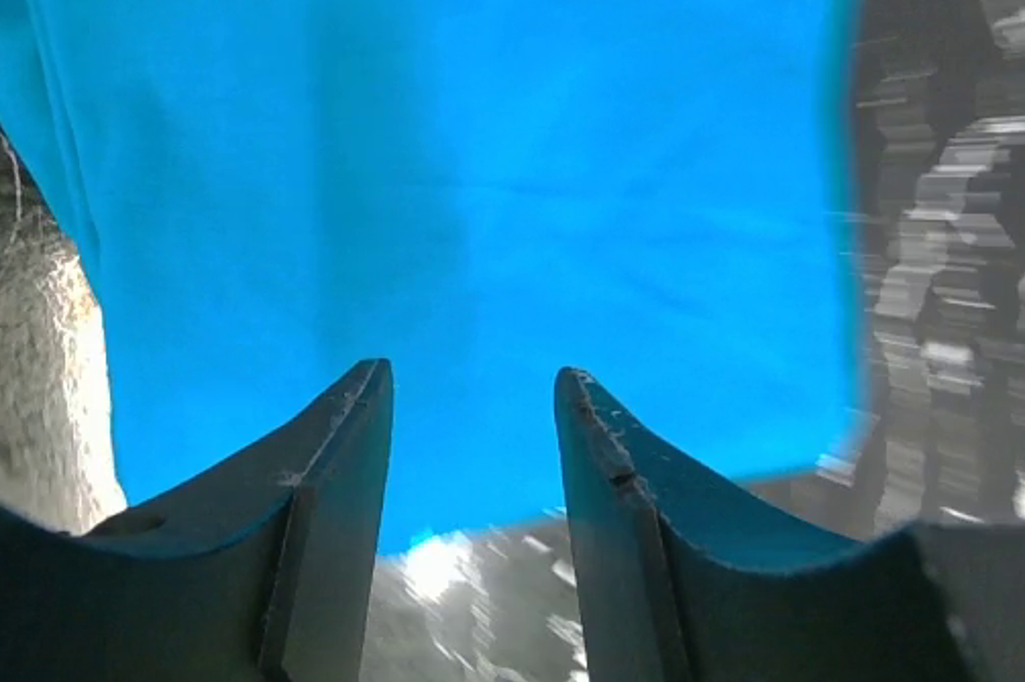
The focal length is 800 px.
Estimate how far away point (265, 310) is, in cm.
19.7
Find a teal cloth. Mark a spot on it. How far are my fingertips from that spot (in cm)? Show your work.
Where the fingertips would meet: pixel (473, 389), depth ≈ 14.9 cm
Teal cloth: pixel (455, 86), depth ≈ 20.1 cm
Forward = object depth - fingertip depth = 20.1 - 14.9 = 5.2 cm
Right of the fingertips ≈ -0.5 cm
Down from the fingertips ≈ -7.0 cm
Total distance = √(forward² + right² + down²) = √(5.2² + (-0.5)² + (-7.0)²) = 8.7 cm
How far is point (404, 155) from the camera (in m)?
0.201
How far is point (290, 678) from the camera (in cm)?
7.5
